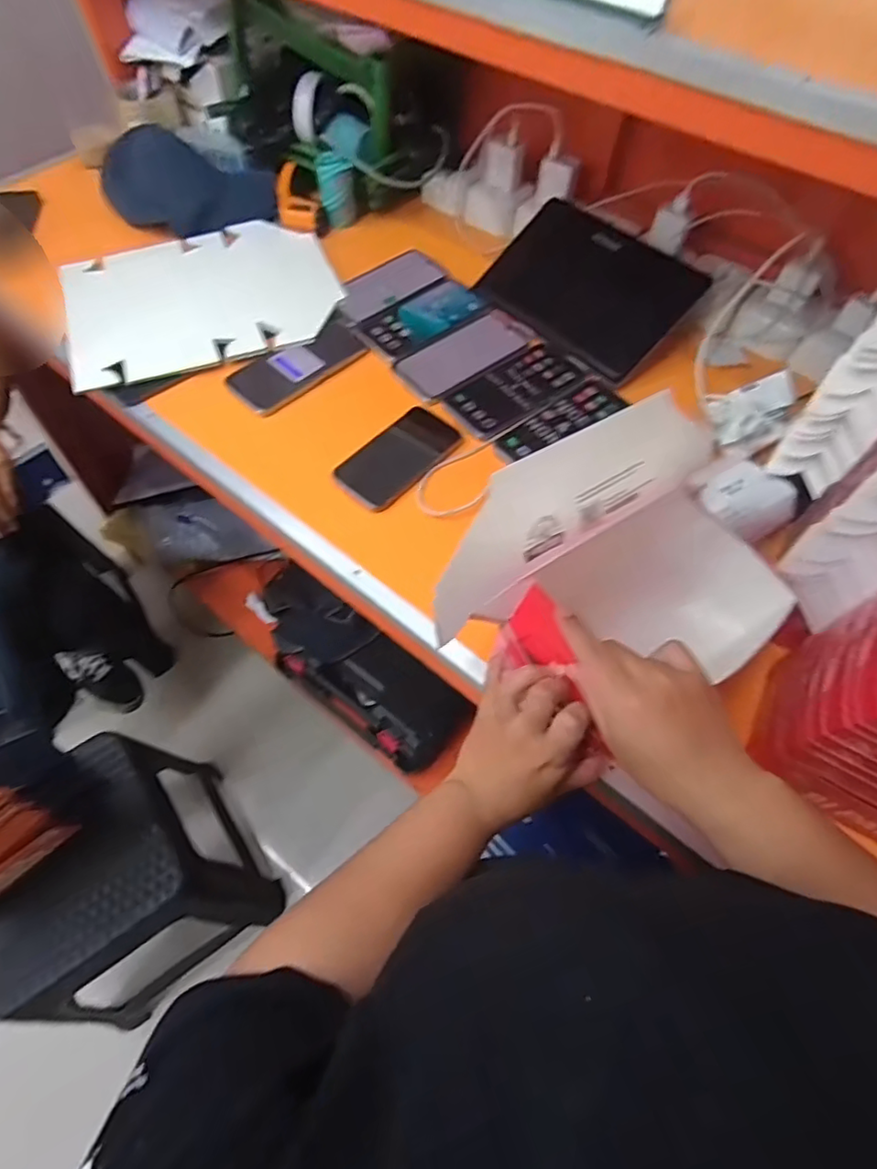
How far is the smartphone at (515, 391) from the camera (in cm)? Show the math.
Opposite edges: (461, 423), (566, 357)
Physical span across the view: about 14.9 cm
Apparent span = sqrt((566 - 461)^2 + (423 - 357)^2) = 124 px
Focal length: about 590 px
Depth = focal length * physical span / apparent span = 590 * 14.9 / 124 = 70.9 cm
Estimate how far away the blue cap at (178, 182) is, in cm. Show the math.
Opposite edges: (105, 152), (275, 222)
Physical span across the view: about 26.2 cm
Apparent span = sqrt((275 - 105)^2 + (222 - 152)^2) = 184 px
Depth = focal length * physical span / apparent span = 590 * 26.2 / 184 = 84.0 cm
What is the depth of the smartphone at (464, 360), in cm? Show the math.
Opposite edges: (408, 386), (519, 323)
Physical span across the view: about 15.9 cm
Apparent span = sqrt((519 - 408)^2 + (386 - 323)^2) = 128 px
Depth = focal length * physical span / apparent span = 590 * 15.9 / 128 = 73.3 cm
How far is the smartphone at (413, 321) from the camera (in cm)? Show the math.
Opposite edges: (370, 346), (474, 291)
Physical span across the view: about 15.3 cm
Apparent span = sqrt((474 - 370)^2 + (346 - 291)^2) = 118 px
Depth = focal length * physical span / apparent span = 590 * 15.3 / 118 = 76.5 cm
